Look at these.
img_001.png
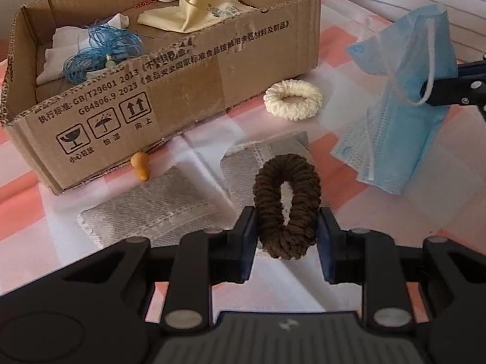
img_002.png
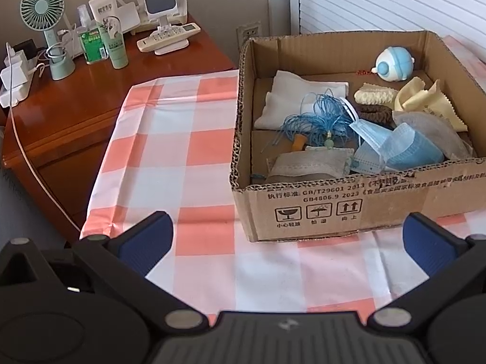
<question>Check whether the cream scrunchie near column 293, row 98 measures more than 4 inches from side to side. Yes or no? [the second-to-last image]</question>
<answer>no</answer>
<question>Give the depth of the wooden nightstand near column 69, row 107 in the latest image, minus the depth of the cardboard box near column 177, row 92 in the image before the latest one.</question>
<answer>12.9 inches</answer>
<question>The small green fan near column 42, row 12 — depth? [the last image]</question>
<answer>22.4 inches</answer>
